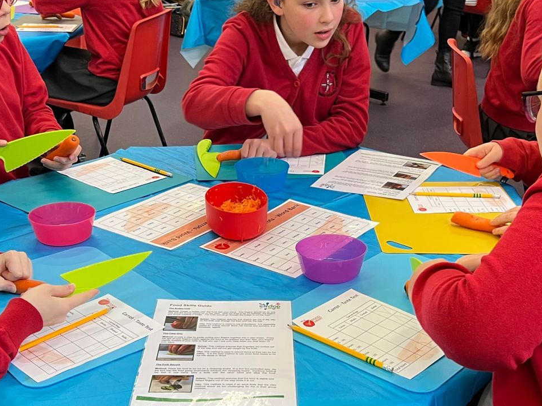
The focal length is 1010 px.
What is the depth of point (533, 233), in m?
1.142
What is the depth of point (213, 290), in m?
1.454
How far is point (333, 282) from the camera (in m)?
1.466
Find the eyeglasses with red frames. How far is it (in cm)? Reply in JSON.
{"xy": [537, 95], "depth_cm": 136.3}
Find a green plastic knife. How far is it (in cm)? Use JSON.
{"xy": [26, 148], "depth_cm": 186.8}
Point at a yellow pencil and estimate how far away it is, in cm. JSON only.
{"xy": [342, 348], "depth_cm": 130.5}
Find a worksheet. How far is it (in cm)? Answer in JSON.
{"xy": [218, 361], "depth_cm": 129.0}
